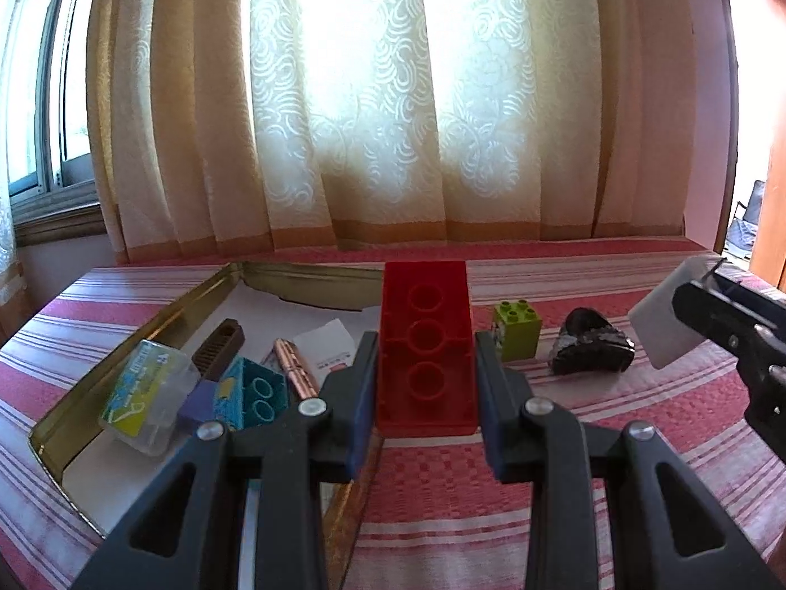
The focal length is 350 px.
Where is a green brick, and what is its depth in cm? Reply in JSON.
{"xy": [515, 322], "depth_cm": 25.2}
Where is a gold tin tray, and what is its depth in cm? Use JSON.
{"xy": [345, 290], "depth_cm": 31.4}
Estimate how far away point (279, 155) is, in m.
0.402
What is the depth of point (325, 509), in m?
0.100
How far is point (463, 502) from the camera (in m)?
0.148
